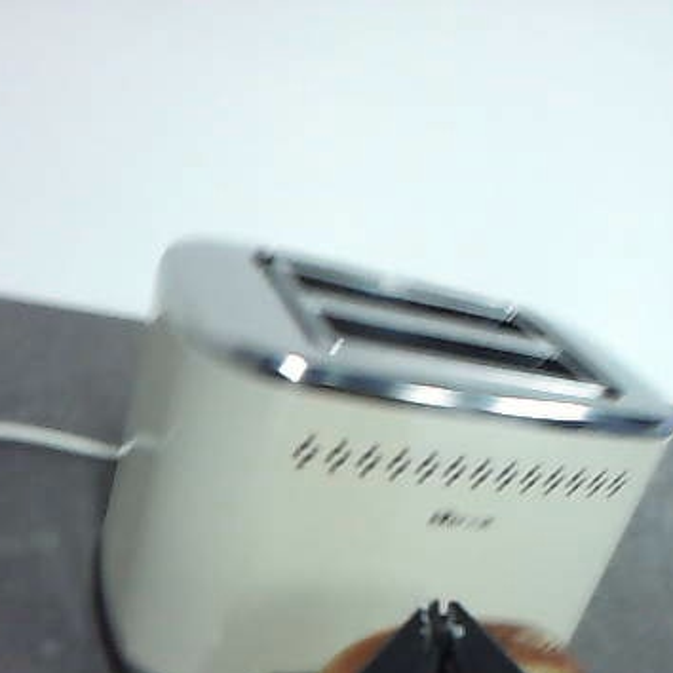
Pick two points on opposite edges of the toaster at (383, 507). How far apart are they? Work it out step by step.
True size ~ 23.7 cm
Edge pixels: (127, 452), (608, 556)
Size in pixels = sqrt((608 - 127)**2 + (556 - 452)**2) = 492 px
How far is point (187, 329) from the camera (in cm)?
33.4
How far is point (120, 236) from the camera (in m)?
0.756
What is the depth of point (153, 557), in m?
0.363
